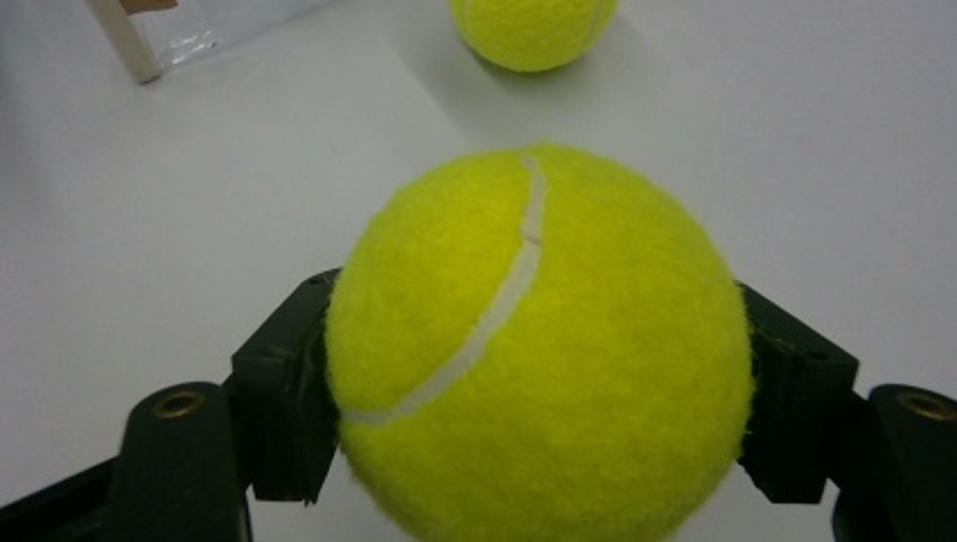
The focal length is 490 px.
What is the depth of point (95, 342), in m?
0.16
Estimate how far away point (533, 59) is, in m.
0.19
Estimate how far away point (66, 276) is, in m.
0.17
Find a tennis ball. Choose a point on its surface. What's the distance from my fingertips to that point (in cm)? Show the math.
Where the fingertips would meet: pixel (516, 299), depth: about 11.2 cm
Tennis ball: pixel (536, 324), depth: about 5.5 cm
Ahead = object depth - fingertip depth = 5.5 - 11.2 = -5.7 cm
Right of the fingertips: about -0.2 cm
Down from the fingertips: about -0.1 cm
Total distance = sqrt(ahead^2 + right^2 + down^2) = sqrt((-5.7)^2 + (-0.2)^2 + (-0.1)^2) = 5.7 cm
